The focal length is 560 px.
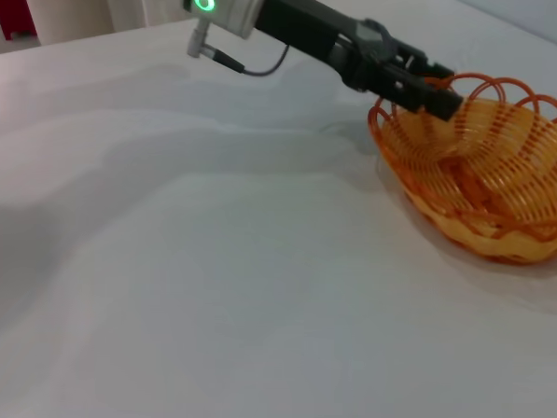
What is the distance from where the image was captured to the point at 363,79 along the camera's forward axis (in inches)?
14.00

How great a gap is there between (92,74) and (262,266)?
342 millimetres

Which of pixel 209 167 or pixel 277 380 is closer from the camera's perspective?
pixel 277 380

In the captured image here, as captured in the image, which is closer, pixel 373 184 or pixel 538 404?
pixel 538 404

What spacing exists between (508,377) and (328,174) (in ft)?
0.62

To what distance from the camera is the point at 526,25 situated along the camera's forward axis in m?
0.62

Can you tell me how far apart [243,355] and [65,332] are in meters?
0.10

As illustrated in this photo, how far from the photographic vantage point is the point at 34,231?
37.3cm

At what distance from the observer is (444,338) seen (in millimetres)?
284

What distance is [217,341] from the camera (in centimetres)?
29.1

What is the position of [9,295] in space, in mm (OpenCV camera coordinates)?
(-154, 49, 327)

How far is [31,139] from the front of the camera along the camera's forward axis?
18.57 inches

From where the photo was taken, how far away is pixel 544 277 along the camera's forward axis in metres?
0.31

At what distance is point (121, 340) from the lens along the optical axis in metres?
0.30

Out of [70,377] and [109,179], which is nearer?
[70,377]

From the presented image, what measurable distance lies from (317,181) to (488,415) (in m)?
0.20

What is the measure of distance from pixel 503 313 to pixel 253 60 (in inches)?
15.01

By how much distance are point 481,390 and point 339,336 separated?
7.1 cm

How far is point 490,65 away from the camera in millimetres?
546

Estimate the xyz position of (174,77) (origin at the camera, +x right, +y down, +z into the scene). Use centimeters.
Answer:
(-10.2, -12.8, 55.5)

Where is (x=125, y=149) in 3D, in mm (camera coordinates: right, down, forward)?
(-122, -47, 451)
